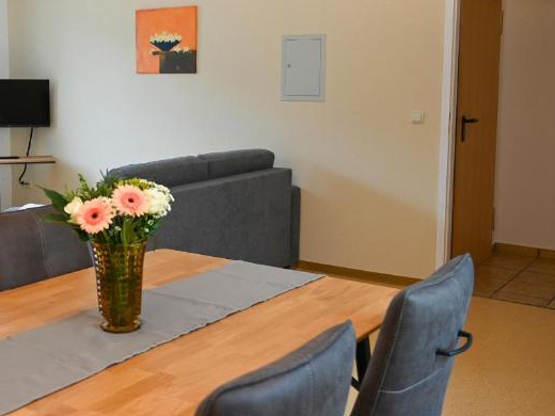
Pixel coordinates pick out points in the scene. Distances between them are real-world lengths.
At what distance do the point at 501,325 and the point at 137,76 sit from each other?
358 centimetres

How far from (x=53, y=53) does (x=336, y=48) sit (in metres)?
2.97

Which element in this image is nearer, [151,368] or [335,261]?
[151,368]

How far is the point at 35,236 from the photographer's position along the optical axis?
102 inches

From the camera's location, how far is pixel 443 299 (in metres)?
1.66

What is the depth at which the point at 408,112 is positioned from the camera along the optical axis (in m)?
5.40

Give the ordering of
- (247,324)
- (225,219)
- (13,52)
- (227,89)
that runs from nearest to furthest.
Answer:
(247,324)
(225,219)
(227,89)
(13,52)

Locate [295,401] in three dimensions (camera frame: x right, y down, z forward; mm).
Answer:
(24, 284, 1194)

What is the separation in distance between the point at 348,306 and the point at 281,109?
3.68 meters

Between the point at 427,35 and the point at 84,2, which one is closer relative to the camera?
the point at 427,35

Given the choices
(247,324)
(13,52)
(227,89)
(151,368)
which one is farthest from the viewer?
(13,52)

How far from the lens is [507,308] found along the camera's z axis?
509cm

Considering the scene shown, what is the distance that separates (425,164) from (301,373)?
14.1ft

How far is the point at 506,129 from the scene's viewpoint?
22.1ft

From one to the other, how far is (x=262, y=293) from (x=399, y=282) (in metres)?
3.29

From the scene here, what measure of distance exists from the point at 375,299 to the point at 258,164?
3.22m

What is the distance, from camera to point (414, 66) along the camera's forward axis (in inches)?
210

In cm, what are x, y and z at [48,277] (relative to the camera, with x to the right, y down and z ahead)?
(-76, 23, 260)

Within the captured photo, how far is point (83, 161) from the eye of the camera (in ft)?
23.5

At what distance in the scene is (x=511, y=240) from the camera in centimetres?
683

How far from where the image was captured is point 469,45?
18.2ft

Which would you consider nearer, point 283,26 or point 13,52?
point 283,26

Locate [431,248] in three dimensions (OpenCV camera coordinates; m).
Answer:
(1.01, 0.26, 5.45)
